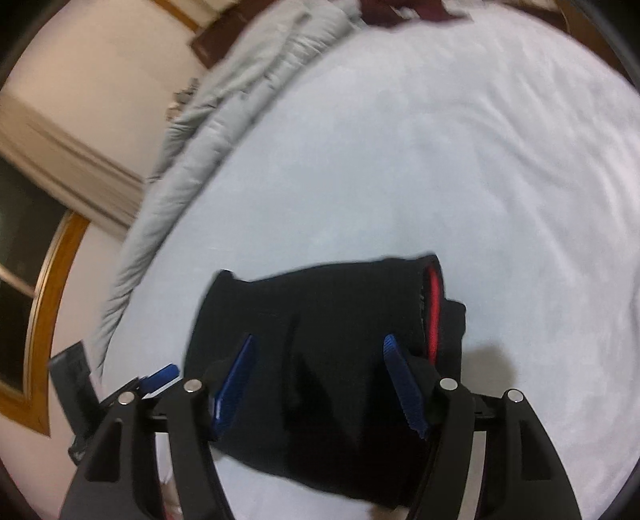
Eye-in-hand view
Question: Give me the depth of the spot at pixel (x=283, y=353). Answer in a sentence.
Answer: The spot at pixel (x=283, y=353) is at a depth of 0.17 m.

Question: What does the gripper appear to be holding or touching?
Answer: A black cloth item

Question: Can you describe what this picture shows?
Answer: A black gripper with blue pads is at a folded black cloth with a red stripe, which lies on a bed with a white sheet near a wood-framed window.

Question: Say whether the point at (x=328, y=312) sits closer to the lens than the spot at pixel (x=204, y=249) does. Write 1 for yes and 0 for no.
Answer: 1

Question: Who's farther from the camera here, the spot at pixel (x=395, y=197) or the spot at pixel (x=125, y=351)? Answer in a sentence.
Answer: Of the spot at pixel (x=395, y=197) and the spot at pixel (x=125, y=351), the more remote from the camera is the spot at pixel (x=125, y=351).

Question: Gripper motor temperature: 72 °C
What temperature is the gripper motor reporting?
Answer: 72 °C

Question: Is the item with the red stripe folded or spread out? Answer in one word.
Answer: Folded

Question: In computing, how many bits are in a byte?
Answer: Eight bits

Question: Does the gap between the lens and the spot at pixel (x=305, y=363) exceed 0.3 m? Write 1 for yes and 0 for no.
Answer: 0

